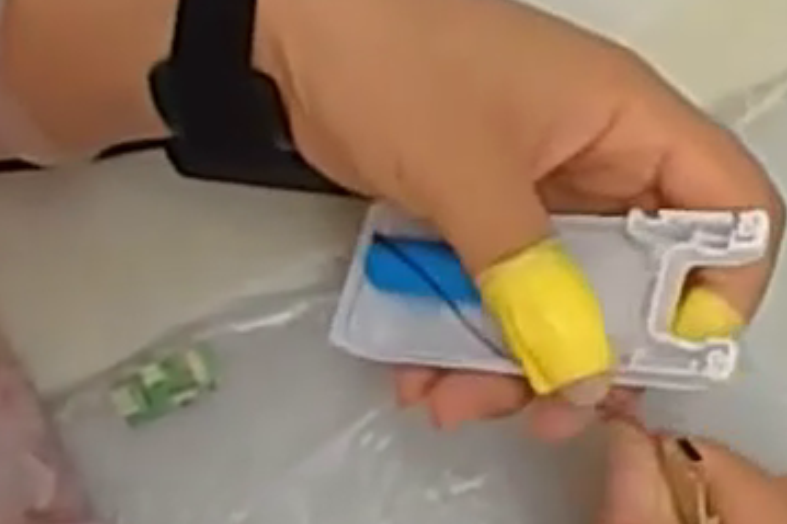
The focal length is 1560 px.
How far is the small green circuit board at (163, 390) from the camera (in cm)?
44.5
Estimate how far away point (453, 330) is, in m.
0.35
